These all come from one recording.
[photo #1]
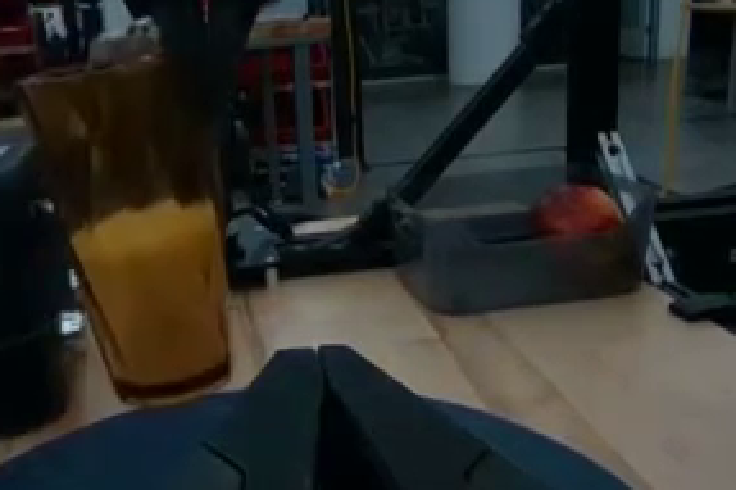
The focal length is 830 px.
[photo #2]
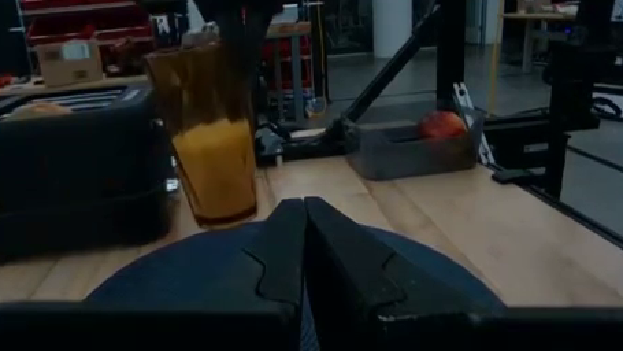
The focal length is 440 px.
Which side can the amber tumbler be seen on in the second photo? left
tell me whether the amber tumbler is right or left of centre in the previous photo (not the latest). left
